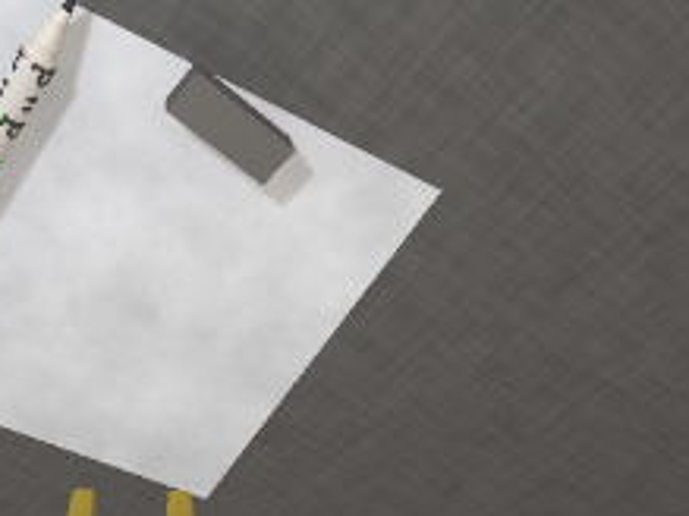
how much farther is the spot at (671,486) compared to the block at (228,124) 17.9 cm
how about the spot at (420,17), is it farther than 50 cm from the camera no
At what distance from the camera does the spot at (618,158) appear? 34.4 cm
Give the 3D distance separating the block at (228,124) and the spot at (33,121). 7.9 cm
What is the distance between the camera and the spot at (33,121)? 27.7 cm
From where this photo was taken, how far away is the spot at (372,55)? 29.8 cm
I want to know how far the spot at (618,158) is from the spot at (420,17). 10.8 cm
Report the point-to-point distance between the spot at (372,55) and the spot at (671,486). 30.9 cm
